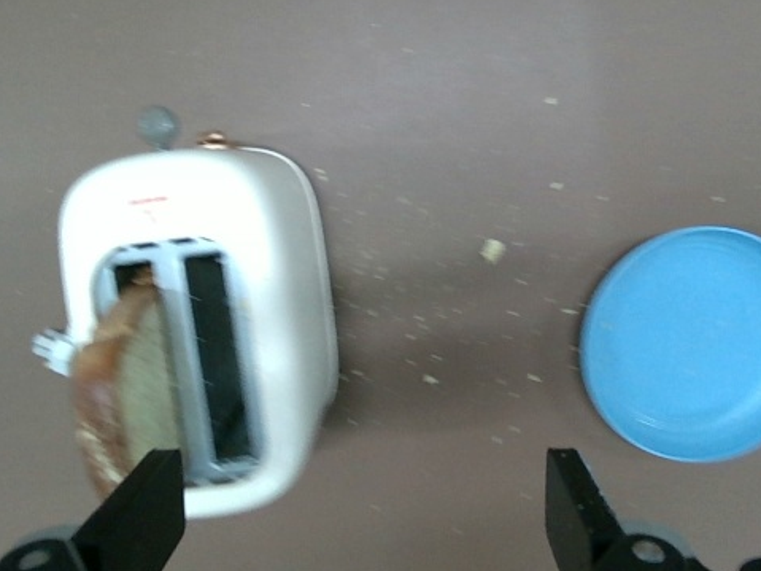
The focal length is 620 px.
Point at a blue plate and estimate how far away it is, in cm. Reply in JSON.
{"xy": [703, 339], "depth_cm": 52.6}
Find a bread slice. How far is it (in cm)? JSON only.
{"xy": [123, 379], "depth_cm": 30.0}
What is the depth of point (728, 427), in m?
0.530
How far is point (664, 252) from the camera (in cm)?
51.3
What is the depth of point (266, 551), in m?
0.546
